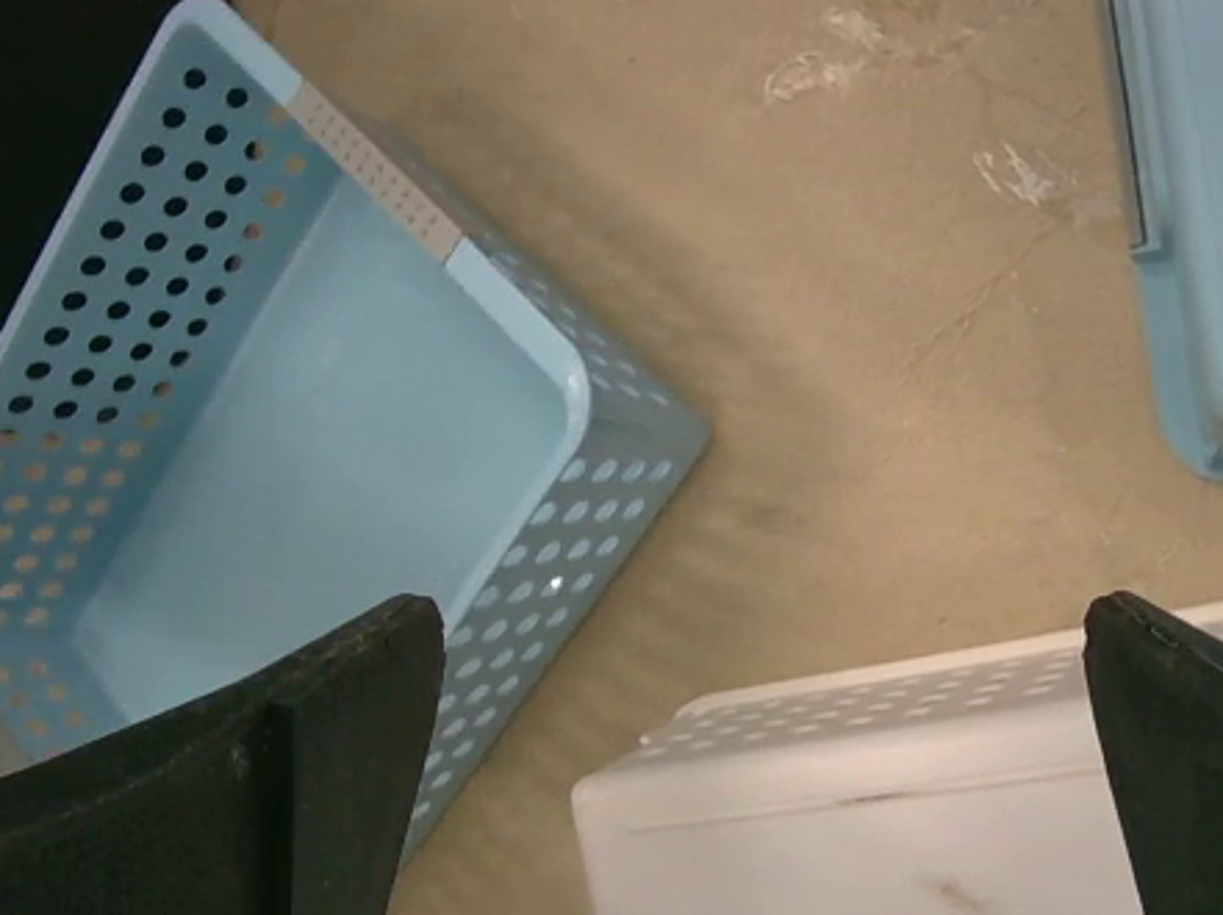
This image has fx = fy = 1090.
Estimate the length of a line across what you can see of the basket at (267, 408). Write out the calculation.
Real size ≈ 21.7 cm
Opposite edges: (11, 315), (570, 632)
Apparent size = √((570 - 11)² + (632 - 315)²) = 643 px
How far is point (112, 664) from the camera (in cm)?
46.5
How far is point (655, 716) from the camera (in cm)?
36.1
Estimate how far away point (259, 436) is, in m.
0.43
